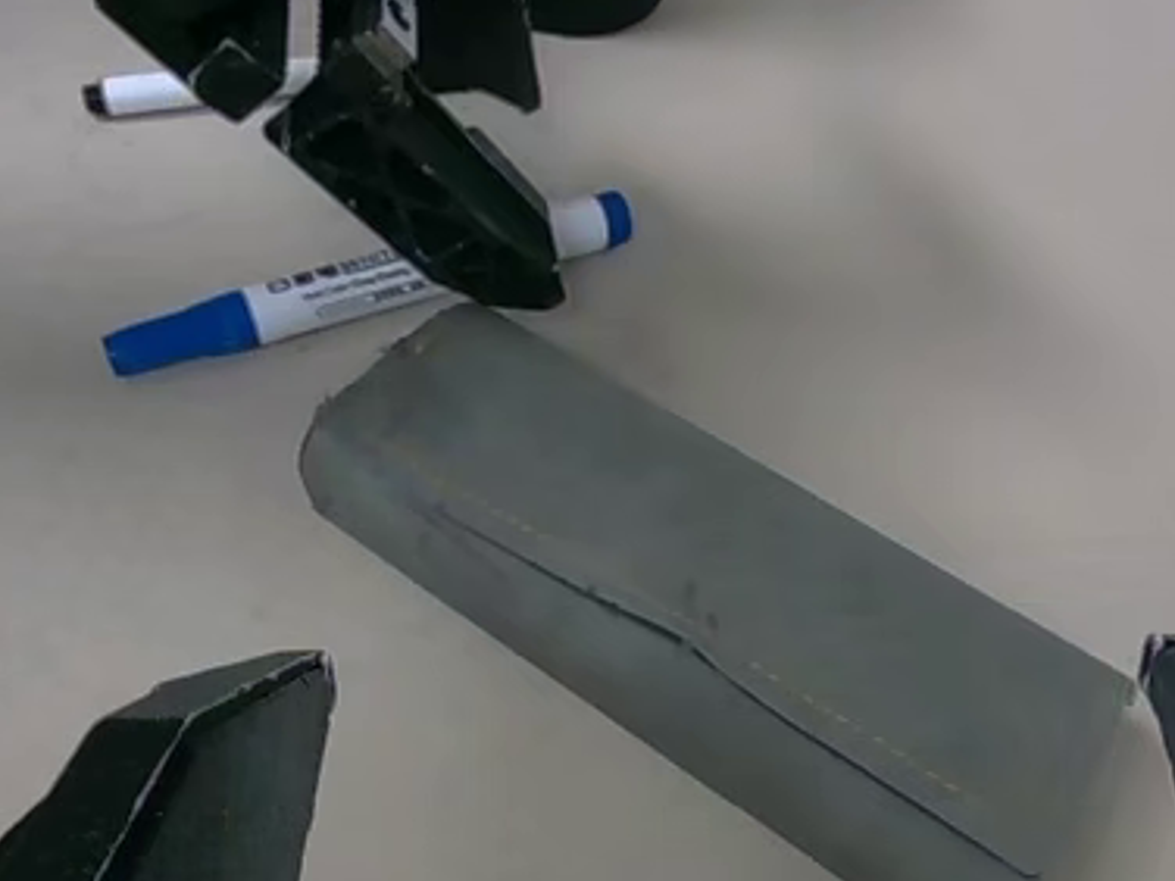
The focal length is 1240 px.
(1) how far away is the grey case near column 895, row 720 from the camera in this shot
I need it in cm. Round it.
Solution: 21 cm
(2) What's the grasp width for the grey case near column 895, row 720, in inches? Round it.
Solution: 2 in
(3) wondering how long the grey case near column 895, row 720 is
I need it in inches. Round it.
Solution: 6 in
